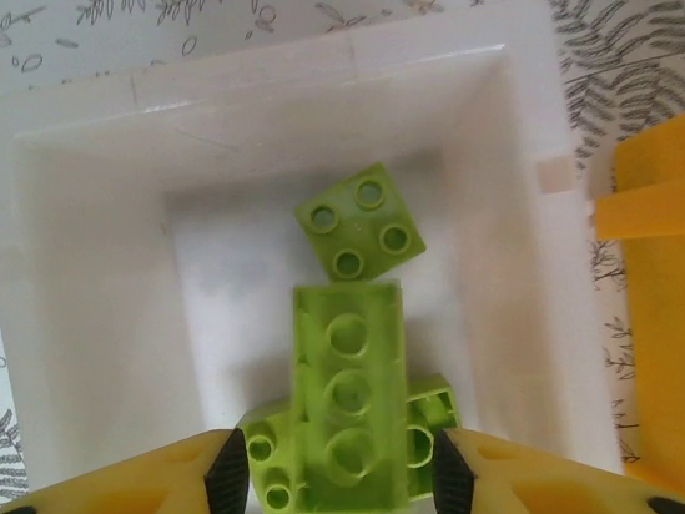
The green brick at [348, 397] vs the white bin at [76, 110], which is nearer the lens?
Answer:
the white bin
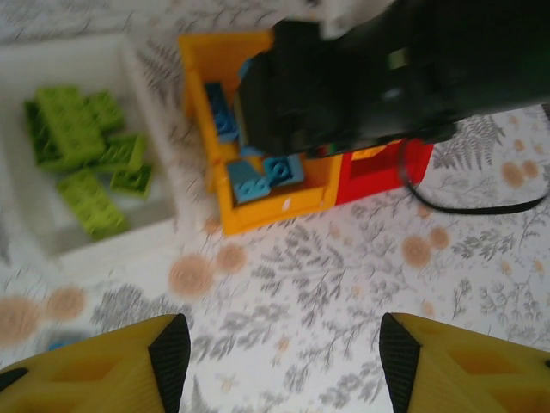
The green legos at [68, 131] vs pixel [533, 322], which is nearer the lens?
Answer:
the green legos at [68, 131]
